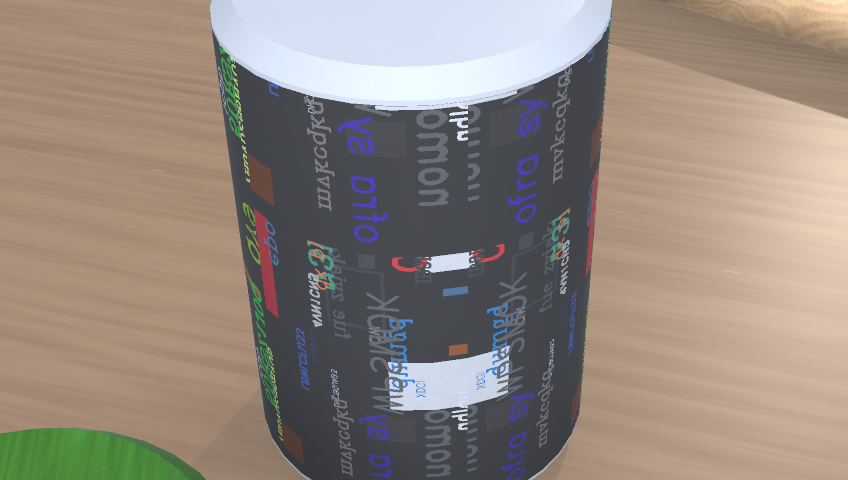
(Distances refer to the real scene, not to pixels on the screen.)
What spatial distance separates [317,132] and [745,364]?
5.63 inches

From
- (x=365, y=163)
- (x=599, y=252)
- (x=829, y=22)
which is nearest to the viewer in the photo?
(x=365, y=163)

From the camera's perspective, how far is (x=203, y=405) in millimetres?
300

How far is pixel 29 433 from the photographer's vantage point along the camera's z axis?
9.69 inches

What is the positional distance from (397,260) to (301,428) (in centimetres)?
5.8

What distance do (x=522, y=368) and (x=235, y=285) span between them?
110 millimetres

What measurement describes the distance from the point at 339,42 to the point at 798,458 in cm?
14.6

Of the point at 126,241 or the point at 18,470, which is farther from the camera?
the point at 126,241

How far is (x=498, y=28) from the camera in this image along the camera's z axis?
0.216 m

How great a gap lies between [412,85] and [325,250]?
3.9cm

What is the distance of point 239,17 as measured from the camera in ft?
0.725

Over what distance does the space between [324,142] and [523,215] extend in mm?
39

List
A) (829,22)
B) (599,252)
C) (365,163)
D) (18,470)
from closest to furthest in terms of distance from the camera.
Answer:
(365,163) → (18,470) → (599,252) → (829,22)

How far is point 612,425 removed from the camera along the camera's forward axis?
0.960 ft

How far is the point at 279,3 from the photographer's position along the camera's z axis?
0.737 feet

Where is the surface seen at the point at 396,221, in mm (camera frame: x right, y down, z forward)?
(-5, -3, 221)

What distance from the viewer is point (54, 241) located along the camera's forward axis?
0.352m

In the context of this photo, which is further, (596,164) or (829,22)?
(829,22)

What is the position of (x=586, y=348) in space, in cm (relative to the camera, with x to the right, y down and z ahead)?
(4.0, 2.7, 31.3)

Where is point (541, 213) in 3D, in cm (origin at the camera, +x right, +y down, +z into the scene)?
(2.1, -0.5, 23.0)

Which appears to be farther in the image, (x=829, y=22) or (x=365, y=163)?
(x=829, y=22)

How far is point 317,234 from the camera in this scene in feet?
0.747

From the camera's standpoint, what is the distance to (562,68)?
214 mm
